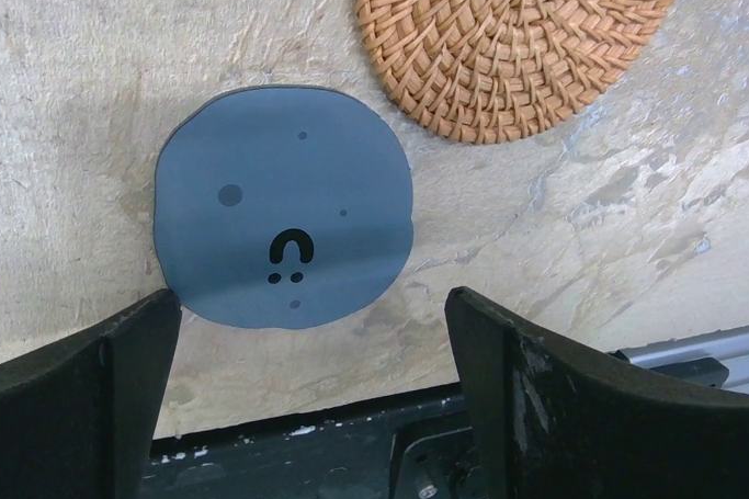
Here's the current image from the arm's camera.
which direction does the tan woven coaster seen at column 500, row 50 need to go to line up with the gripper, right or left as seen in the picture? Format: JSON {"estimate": "left"}
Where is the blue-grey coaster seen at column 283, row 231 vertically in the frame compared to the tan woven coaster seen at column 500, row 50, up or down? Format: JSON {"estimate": "down"}
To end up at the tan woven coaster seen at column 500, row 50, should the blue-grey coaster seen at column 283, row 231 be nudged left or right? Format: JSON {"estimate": "right"}
